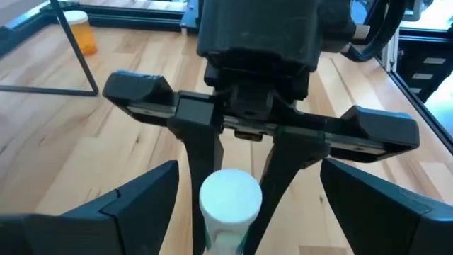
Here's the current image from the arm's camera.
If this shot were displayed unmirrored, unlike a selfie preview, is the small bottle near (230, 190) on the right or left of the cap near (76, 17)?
right
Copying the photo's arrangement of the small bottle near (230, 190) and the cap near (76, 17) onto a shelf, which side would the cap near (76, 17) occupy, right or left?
left
